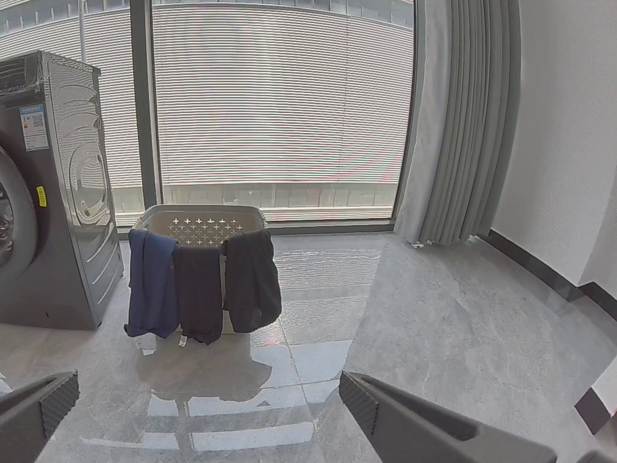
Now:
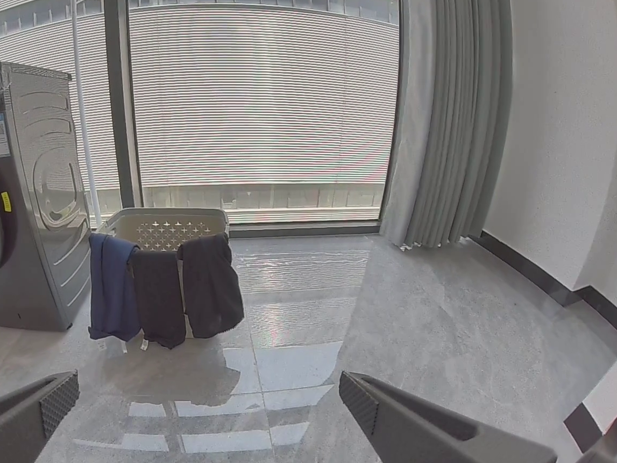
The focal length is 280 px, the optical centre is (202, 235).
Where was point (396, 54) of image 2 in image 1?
[410, 58]
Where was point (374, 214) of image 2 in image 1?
[387, 213]
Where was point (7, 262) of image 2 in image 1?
[37, 259]
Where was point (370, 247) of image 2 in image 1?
[385, 245]
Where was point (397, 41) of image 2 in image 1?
[411, 45]
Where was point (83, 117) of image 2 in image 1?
[104, 114]
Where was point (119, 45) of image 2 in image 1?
[145, 41]
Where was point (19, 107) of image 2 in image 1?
[57, 99]
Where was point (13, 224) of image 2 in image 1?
[46, 220]
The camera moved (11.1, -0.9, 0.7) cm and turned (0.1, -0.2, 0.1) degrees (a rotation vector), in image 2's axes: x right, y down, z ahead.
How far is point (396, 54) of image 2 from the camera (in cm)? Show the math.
In image 1: (410, 58)
Lens distortion: too large to triangulate
Depth ≈ 115.6 cm
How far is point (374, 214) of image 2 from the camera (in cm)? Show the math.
In image 1: (387, 213)
Lens distortion: too large to triangulate
Depth ≈ 155.2 cm
